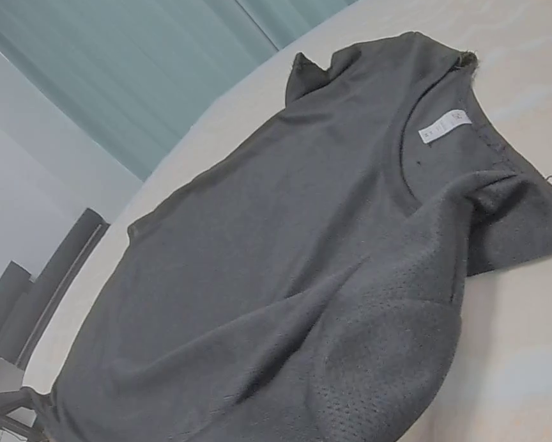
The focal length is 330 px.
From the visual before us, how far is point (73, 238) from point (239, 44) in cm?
170.2

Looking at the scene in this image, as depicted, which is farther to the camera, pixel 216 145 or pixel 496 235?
pixel 216 145

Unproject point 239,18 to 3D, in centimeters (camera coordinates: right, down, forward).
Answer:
(-21.4, -105.5, 164.1)

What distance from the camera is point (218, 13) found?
1657 millimetres

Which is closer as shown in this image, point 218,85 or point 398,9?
point 398,9

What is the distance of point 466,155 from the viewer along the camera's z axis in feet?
0.524

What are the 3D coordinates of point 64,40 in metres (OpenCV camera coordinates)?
(-1.403, -1.192, 1.920)

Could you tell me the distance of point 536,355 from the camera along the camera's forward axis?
77 millimetres

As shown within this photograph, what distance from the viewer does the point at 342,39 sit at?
653 millimetres

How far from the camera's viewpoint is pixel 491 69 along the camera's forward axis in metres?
0.201

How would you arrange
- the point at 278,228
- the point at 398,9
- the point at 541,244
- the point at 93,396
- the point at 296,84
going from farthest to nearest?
the point at 398,9 → the point at 296,84 → the point at 93,396 → the point at 278,228 → the point at 541,244

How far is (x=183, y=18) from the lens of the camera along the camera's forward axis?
67.96 inches

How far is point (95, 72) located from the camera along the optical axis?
2.088 meters

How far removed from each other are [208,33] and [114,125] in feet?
3.688

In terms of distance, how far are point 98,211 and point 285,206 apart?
261.2 cm

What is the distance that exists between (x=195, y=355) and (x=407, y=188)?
0.166 m

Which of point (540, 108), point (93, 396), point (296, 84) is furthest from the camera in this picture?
point (296, 84)

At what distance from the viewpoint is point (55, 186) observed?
7.511ft

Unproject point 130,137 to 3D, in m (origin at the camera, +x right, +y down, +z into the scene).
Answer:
(-1.135, -0.654, 2.529)

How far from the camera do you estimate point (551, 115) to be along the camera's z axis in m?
0.136

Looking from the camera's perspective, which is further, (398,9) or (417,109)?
(398,9)

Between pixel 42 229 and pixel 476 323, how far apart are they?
2723 mm

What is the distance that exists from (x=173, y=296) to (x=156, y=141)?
2.424 metres
